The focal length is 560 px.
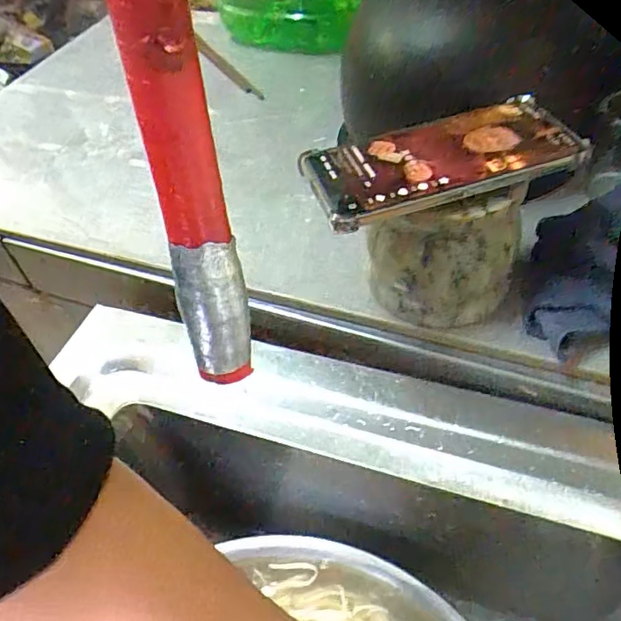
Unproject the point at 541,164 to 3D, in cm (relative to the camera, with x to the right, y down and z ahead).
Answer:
(13.8, -8.7, 33.6)

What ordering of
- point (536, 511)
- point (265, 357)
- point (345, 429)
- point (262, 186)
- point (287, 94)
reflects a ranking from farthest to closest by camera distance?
point (287, 94) > point (262, 186) > point (265, 357) > point (345, 429) > point (536, 511)

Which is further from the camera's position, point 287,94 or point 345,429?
point 287,94

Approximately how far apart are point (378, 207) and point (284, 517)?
0.973 ft

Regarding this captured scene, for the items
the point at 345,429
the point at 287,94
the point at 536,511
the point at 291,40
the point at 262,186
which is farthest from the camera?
the point at 291,40

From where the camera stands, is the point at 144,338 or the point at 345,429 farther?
the point at 144,338

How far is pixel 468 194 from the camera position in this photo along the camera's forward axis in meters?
0.336

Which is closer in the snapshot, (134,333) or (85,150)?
(134,333)

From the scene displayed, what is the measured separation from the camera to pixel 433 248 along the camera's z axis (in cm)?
36.6

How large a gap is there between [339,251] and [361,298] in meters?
0.052

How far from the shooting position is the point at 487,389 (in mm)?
403

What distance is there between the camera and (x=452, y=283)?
381 mm

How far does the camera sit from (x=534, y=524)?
43.8cm

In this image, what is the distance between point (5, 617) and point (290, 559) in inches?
9.36

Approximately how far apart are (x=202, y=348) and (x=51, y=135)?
267.0cm

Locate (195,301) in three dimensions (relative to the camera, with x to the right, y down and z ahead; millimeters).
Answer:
(-36, -3, 177)

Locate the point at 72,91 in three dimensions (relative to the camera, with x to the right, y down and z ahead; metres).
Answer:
(-0.921, -0.850, 2.179)

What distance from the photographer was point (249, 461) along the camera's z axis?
1.527ft

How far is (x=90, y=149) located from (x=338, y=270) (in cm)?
234.9

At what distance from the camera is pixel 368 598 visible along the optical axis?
446 mm

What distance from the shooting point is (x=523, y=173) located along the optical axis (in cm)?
33.5

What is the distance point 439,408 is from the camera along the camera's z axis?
0.405m

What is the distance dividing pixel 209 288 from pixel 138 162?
2.312 meters
